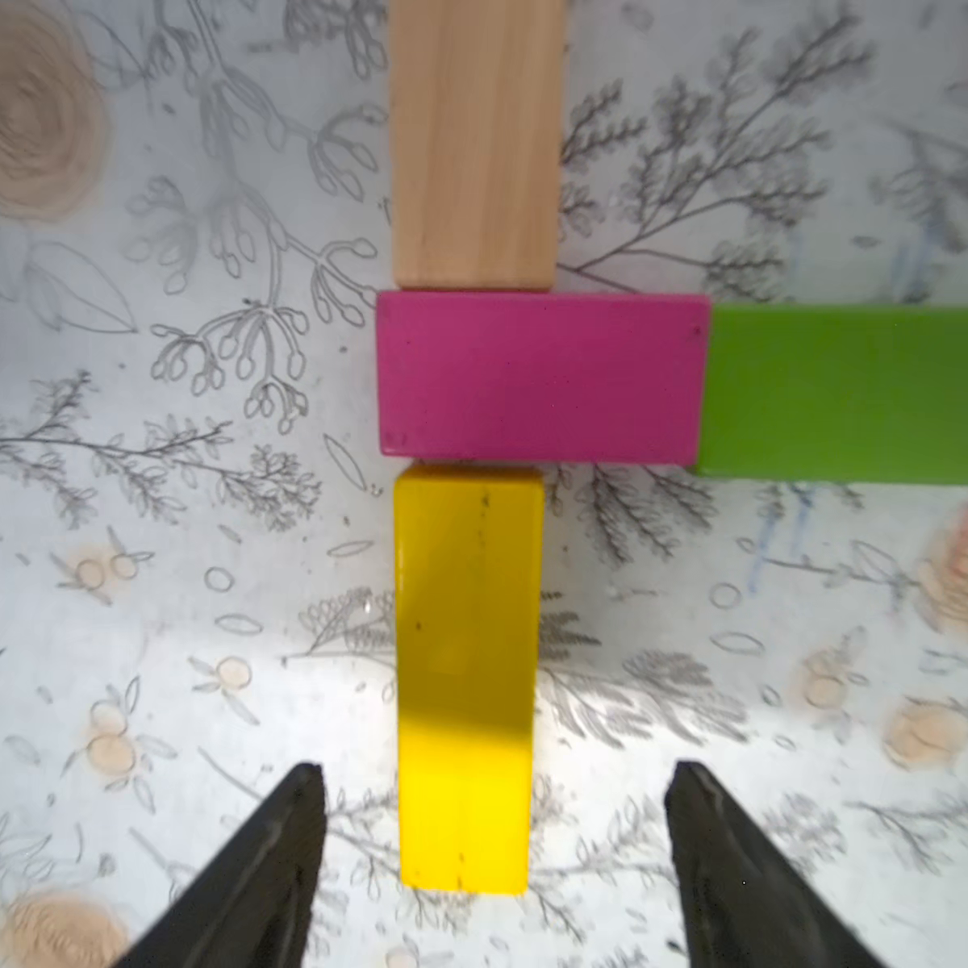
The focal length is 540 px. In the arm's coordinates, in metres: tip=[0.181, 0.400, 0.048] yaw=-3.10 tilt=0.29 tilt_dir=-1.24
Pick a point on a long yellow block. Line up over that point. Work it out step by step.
Long yellow block: pixel (467, 670)
Spot straight below the gripper: (509, 718)
Error right in the picture ≈ -0.009 m
Error up in the picture ≈ 0.010 m
Picture right, in the arm's axes = (cos(yaw), sin(yaw)) = (cos(-3.10), sin(-3.10)) = (-0.999, -0.042)
Picture up, in the arm's axes = (-sin(yaw), cos(yaw)) = (0.042, -0.999)
Move = error right * picture right + error up * picture up = -0.009 * (-0.999, -0.042) + 0.010 * (0.042, -0.999) = (0.009, -0.010) m
Target = tip + move = (0.181, 0.400) + (0.009, -0.010) = (0.190, 0.390) m
Distance to move = sqrt(0.009^2 + (-0.010)^2) = 0.013 m
Lined up before the move (within 0.02 m)? 0.013 < 0.02, so yes
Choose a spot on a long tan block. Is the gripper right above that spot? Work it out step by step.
Long tan block: pixel (475, 142)
Spot straight below the gripper: (509, 718)
Error right in the picture ≈ -0.006 m
Error up in the picture ≈ 0.103 m
Picture right, in the arm's axes = (cos(yaw), sin(yaw)) = (cos(-3.10), sin(-3.10)) = (-0.999, -0.042)
Picture up, in the arm's axes = (-sin(yaw), cos(yaw)) = (0.042, -0.999)
Move = error right * picture right + error up * picture up = -0.006 * (-0.999, -0.042) + 0.103 * (0.042, -0.999) = (0.010, -0.103) m
Target = tip + move = (0.181, 0.400) + (0.010, -0.103) = (0.191, 0.297) m
Distance to move = sqrt(0.010^2 + (-0.103)^2) = 0.103 m
Lined up (within 0.02 m)? 0.103 >= 0.02, so no
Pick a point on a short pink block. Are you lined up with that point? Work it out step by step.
Short pink block: pixel (539, 377)
Spot straight below the gripper: (509, 718)
Error right in the picture ≈ 0.006 m
Error up in the picture ≈ 0.067 m
Picture right, in the arm's axes = (cos(yaw), sin(yaw)) = (cos(-3.10), sin(-3.10)) = (-0.999, -0.042)
Picture up, in the arm's axes = (-sin(yaw), cos(yaw)) = (0.042, -0.999)
Move = error right * picture right + error up * picture up = 0.006 * (-0.999, -0.042) + 0.067 * (0.042, -0.999) = (-0.003, -0.067) m
Target = tip + move = (0.181, 0.400) + (-0.003, -0.067) = (0.178, 0.333) m
Distance to move = sqrt((-0.003)^2 + (-0.067)^2) = 0.067 m
Lined up (within 0.02 m)? 0.067 >= 0.02, so no
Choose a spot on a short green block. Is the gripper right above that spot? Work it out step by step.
Short green block: pixel (878, 393)
Spot straight below the gripper: (509, 718)
Error right in the picture ≈ 0.066 m
Error up in the picture ≈ 0.064 m
Picture right, in the arm's axes = (cos(yaw), sin(yaw)) = (cos(-3.10), sin(-3.10)) = (-0.999, -0.042)
Picture up, in the arm's axes = (-sin(yaw), cos(yaw)) = (0.042, -0.999)
Move = error right * picture right + error up * picture up = 0.066 * (-0.999, -0.042) + 0.064 * (0.042, -0.999) = (-0.063, -0.067) m
Target = tip + move = (0.181, 0.400) + (-0.063, -0.067) = (0.118, 0.333) m
Distance to move = sqrt((-0.063)^2 + (-0.067)^2) = 0.092 m
Lined up (within 0.02 m)? 0.092 >= 0.02, so no
